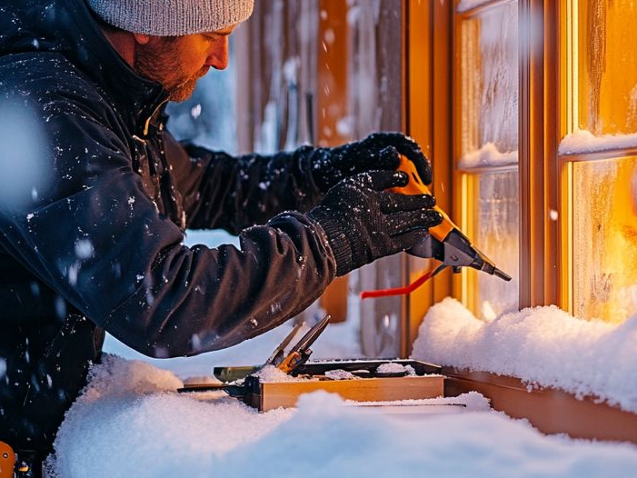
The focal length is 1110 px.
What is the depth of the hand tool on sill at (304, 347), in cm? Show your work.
Endpoints: (331, 316), (280, 370)
Real size: about 15.2 cm
Apparent size = sqrt((331 - 280)^2 + (370 - 316)^2) = 74 px
Depth = focal length * real size / apparent size = 1110 * 15.2 / 74 = 228.0 cm
